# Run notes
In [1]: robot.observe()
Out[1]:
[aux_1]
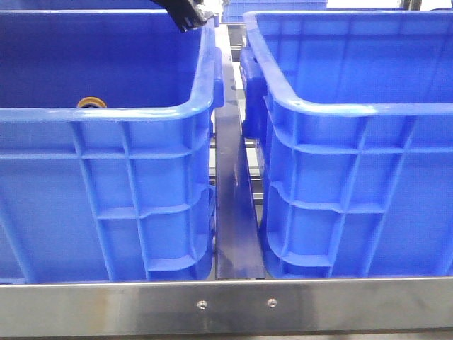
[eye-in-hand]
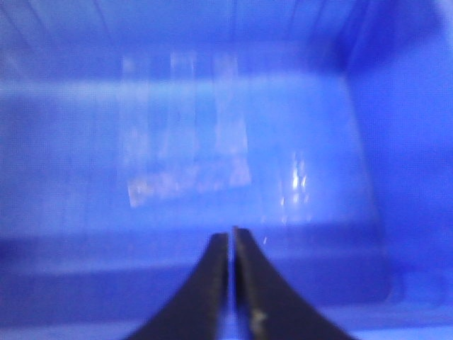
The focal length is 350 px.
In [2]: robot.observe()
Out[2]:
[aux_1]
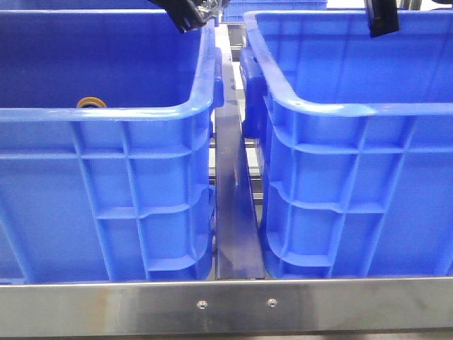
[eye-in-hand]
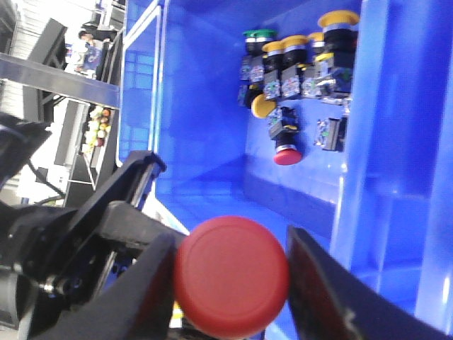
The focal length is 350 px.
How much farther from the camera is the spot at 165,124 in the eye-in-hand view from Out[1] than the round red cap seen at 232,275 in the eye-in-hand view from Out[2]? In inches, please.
10.6 in.
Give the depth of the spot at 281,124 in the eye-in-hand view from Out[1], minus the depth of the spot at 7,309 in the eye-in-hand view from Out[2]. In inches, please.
8.3 in.
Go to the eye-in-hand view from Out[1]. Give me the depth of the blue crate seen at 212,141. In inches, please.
Roughly 14.2 in.
